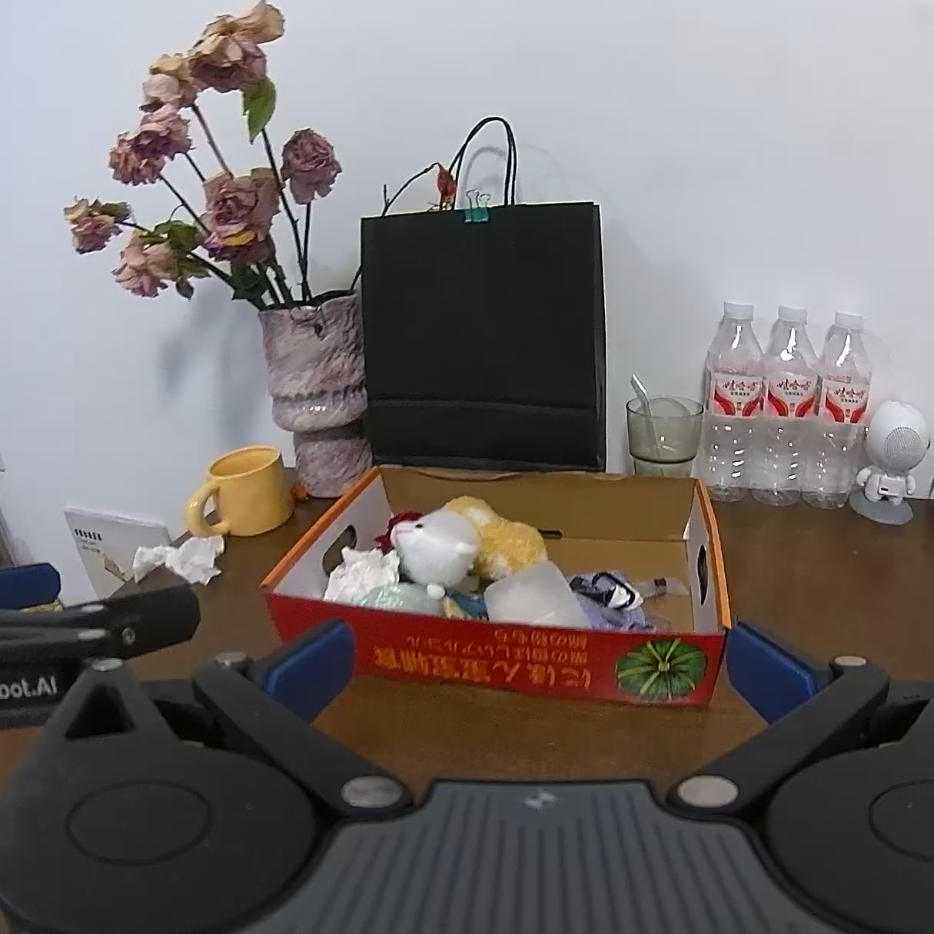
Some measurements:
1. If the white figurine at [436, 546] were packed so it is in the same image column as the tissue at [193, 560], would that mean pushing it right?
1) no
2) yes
1) no
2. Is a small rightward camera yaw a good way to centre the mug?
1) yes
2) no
2) no
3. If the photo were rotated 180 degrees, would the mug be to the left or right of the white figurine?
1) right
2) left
1) right
